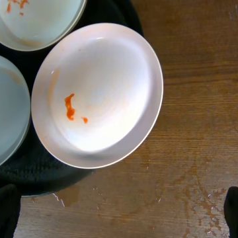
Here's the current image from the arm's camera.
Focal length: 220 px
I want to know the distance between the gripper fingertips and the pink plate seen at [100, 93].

I'd put it at 0.212 metres.

